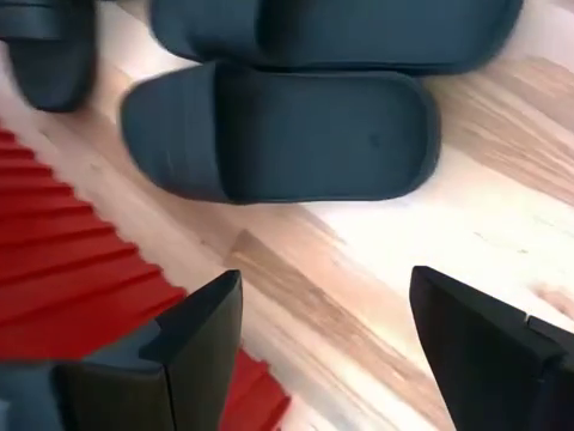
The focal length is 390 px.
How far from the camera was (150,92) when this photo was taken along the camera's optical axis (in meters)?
0.274

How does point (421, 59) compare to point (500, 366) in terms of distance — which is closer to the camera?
point (500, 366)

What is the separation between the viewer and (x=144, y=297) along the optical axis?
300 mm

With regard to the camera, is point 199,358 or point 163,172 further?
point 163,172

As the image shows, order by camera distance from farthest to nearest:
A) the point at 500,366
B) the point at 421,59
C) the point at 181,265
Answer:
the point at 181,265 > the point at 421,59 > the point at 500,366

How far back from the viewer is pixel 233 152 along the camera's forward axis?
0.275 m

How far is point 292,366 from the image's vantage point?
307mm

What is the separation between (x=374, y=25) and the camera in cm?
20.9

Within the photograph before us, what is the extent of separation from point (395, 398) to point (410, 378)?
2.0 centimetres

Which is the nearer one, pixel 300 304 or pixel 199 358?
pixel 199 358

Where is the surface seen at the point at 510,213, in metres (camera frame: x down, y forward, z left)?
(-0.001, 0.229, -0.134)

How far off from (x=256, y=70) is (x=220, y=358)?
21.6 centimetres

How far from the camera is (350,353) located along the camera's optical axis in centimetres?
28.5

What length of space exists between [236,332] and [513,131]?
207mm

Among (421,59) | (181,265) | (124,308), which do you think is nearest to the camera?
(421,59)

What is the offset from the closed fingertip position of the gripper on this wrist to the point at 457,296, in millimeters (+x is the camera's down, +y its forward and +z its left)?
(-3, -27, -25)

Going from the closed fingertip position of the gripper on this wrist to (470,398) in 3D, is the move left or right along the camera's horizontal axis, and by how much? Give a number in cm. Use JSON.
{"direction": "right", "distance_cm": 2.5}

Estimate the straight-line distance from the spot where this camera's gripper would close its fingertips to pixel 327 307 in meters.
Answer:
0.185

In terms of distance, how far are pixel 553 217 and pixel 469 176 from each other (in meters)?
0.051

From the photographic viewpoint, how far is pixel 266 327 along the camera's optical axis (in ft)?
1.025

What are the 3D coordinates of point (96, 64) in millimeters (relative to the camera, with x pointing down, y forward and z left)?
(-135, 346, 170)

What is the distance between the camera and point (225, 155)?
27.4cm

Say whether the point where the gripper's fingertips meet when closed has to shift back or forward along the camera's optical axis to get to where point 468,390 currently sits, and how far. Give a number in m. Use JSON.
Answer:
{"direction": "back", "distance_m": 0.033}

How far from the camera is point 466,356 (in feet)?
0.250

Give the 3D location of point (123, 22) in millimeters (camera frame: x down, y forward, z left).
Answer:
(-163, 329, 138)

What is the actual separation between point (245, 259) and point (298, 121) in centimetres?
11.8

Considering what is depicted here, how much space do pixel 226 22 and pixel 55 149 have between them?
0.831 ft
